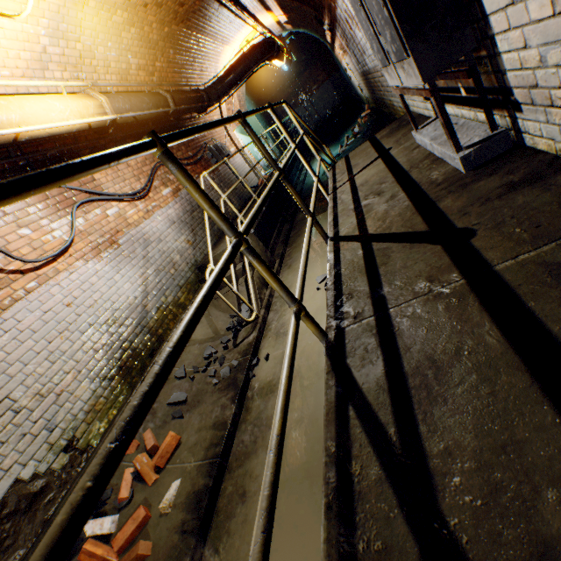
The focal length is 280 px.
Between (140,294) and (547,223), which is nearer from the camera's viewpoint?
(547,223)

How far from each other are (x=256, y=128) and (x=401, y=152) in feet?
32.9

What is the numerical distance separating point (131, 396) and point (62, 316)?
1296mm

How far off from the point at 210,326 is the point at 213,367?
0.98 m

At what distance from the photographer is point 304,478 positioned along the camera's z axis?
83.0 inches

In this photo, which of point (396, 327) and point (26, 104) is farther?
point (26, 104)

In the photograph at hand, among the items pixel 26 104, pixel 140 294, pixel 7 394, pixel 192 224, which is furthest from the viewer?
pixel 192 224

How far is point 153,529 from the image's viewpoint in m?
2.44

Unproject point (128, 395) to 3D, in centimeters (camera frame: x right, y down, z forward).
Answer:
(-198, 150, 365)

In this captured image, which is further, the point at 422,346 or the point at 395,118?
the point at 395,118

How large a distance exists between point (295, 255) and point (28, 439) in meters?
4.50

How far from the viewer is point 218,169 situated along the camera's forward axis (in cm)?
859

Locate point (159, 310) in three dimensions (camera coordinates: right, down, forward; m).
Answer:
(-1.99, 0.50, 4.63)

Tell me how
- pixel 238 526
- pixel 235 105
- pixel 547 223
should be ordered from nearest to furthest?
pixel 547 223, pixel 238 526, pixel 235 105

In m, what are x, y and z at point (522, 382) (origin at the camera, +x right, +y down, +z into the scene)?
(0.72, 0.30, 0.83)

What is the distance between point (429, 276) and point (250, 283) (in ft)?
11.0

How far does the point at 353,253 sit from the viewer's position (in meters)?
2.05

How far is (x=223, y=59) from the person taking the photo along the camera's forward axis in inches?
364

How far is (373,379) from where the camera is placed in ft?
3.81

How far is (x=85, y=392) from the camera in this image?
10.8ft

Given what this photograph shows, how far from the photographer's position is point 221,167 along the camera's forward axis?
8.80 m

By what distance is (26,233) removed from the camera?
3477 mm

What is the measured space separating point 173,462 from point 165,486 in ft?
0.71
